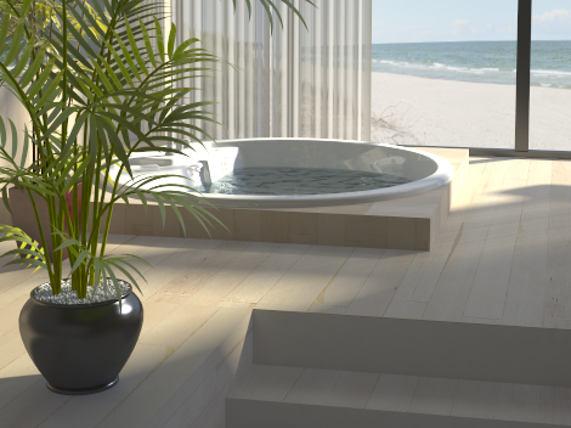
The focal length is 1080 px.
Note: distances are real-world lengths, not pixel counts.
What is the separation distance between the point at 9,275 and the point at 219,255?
0.73m

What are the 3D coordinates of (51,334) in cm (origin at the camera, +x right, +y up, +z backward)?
(-55, -28, -264)

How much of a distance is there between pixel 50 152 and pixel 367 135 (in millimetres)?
3620

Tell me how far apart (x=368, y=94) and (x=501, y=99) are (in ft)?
34.1

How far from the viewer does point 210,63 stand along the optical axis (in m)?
6.29

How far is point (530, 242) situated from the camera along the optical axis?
414cm

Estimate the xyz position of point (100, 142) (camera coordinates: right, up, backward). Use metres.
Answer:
(-0.46, 0.18, -2.71)

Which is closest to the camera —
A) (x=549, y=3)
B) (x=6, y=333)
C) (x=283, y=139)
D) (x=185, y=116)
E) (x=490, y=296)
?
(x=185, y=116)

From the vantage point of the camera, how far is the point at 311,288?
3581mm

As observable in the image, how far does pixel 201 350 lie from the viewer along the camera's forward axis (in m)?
3.03

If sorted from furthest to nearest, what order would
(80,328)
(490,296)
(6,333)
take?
(490,296)
(6,333)
(80,328)

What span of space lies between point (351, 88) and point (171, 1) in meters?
1.16

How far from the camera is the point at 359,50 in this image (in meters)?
6.01

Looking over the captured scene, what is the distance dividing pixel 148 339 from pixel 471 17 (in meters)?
13.5

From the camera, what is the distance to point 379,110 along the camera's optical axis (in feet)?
53.1

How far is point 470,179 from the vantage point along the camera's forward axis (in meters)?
5.41

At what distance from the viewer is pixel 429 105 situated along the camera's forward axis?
16177mm

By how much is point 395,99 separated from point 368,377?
13.1 metres

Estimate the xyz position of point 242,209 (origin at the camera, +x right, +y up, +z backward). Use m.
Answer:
(-0.16, 0.02, -4.18)

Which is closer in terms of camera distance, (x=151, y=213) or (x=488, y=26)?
(x=151, y=213)

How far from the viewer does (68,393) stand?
2733mm

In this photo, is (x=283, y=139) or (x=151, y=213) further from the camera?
(x=283, y=139)

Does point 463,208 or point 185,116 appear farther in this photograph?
point 463,208
